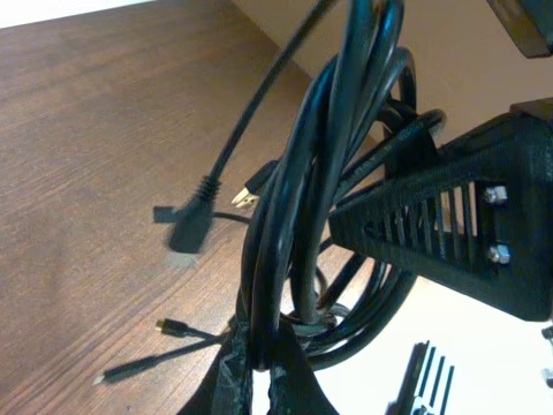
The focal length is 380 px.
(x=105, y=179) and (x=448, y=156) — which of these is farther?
(x=105, y=179)

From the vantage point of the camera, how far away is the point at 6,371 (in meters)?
0.318

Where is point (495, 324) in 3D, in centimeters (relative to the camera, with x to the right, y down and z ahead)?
(41.6, 22.2, 71.1)

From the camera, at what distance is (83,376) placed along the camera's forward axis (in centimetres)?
34.4

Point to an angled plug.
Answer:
[188,225]

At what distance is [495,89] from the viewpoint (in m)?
0.674

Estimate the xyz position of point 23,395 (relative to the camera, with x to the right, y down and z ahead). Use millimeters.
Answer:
(-218, 163, 315)

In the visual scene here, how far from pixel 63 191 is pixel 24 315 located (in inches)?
5.62

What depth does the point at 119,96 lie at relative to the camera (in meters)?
0.533

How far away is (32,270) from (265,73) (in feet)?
1.813

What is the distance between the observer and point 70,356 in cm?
34.7

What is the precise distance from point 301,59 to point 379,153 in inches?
29.70

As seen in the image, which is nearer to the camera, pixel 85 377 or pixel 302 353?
pixel 302 353

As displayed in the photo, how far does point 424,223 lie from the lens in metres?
0.140

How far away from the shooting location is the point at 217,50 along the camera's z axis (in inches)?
27.83

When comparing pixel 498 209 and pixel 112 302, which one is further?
pixel 112 302

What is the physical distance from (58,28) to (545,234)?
2.118 feet

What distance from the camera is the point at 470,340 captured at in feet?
2.134
